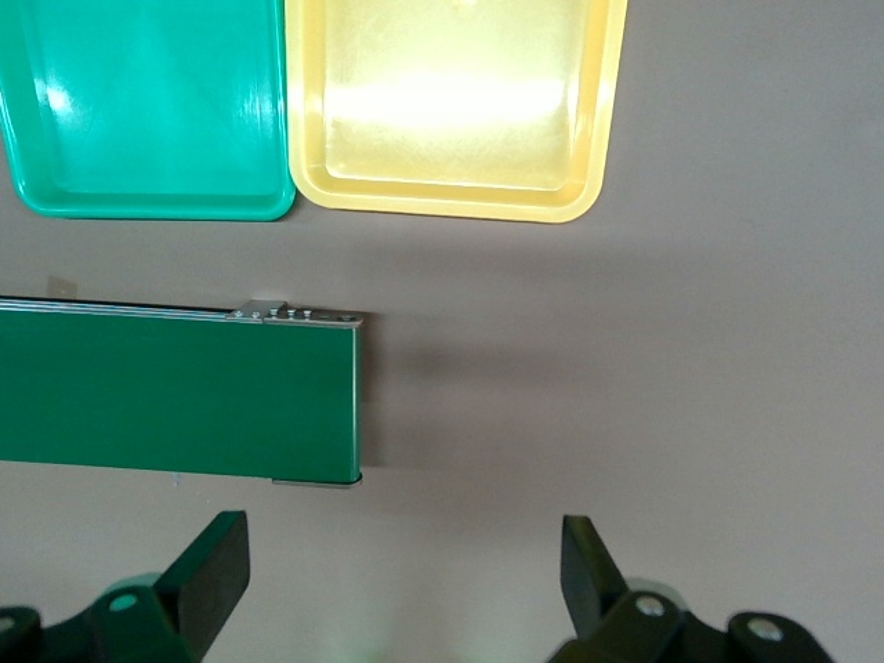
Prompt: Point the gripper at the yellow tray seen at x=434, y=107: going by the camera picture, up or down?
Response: up

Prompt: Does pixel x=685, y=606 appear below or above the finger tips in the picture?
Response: below

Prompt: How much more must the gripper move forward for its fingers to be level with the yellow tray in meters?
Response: 0.322 m

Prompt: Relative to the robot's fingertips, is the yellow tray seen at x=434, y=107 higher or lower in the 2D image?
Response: higher

